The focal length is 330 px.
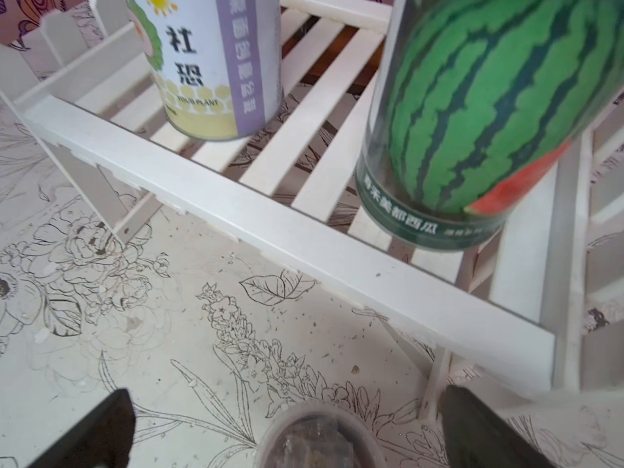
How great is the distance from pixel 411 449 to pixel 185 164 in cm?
22.3

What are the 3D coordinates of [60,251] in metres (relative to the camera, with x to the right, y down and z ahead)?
(-0.232, 0.015, 0.289)

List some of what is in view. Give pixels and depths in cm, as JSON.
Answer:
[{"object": "red-orange cup", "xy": [318, 461], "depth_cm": 17.3}]

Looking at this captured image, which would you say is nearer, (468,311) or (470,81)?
(470,81)

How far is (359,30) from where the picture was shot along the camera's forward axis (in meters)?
0.25

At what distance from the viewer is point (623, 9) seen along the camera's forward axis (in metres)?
0.07

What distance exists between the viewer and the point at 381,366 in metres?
0.26

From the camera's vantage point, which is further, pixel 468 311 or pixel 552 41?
pixel 468 311

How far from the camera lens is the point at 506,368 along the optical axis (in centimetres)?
12.3

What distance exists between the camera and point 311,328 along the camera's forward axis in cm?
26.7

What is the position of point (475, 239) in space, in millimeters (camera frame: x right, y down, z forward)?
(70, 2, 147)

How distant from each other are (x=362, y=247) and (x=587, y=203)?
0.10 m

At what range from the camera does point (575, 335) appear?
0.406 feet

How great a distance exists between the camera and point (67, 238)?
11.65 inches

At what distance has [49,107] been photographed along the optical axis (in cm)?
17.7

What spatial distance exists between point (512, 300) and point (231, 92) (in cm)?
15.5

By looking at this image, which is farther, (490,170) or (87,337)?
(87,337)

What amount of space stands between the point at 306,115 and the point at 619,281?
0.16 m
